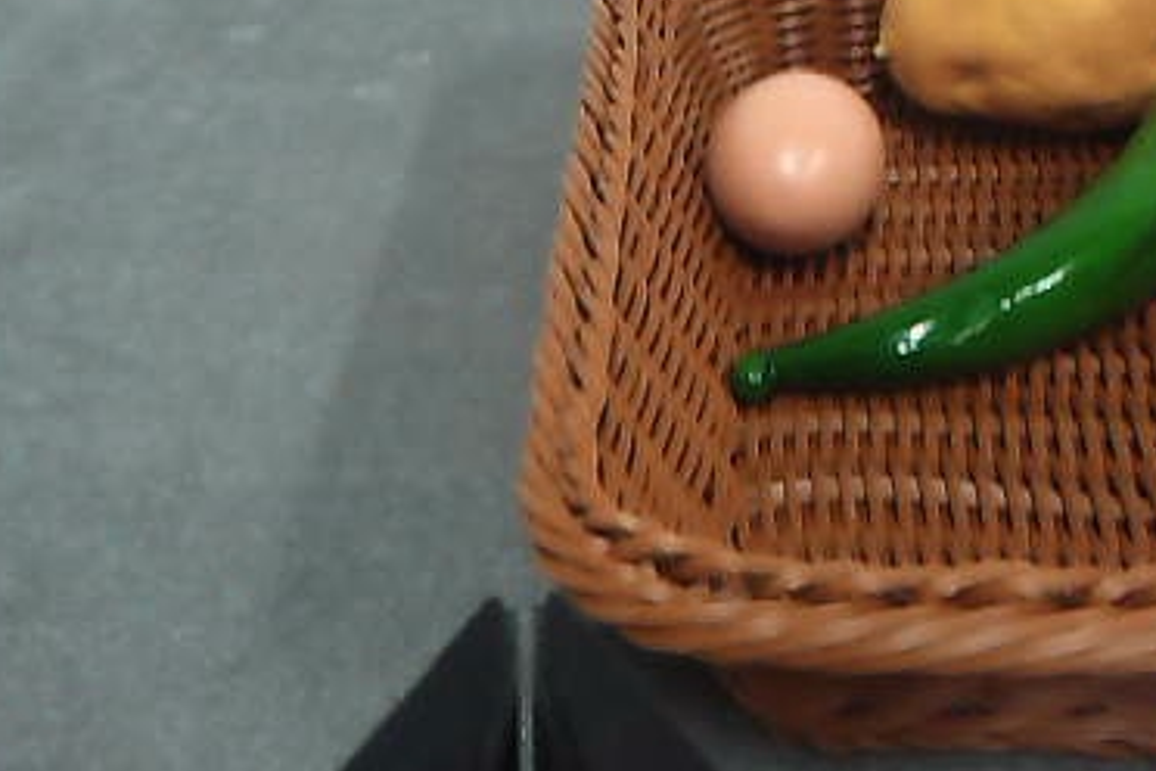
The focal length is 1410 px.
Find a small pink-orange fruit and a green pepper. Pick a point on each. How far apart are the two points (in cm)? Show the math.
Small pink-orange fruit: pixel (797, 160), depth ≈ 33.2 cm
Green pepper: pixel (1048, 253), depth ≈ 30.5 cm
Gap across the image ≈ 5.4 cm
Depth gap = 33.2 − 30.5 = 2.7 cm
Total distance = √(gap across the image² + depth gap²) = √(5.4² + 2.7²) = 6.0 cm
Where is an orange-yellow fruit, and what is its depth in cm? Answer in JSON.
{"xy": [1064, 1], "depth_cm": 35.5}
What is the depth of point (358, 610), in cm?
28.5
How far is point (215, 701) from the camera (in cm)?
26.9
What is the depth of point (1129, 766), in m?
0.24
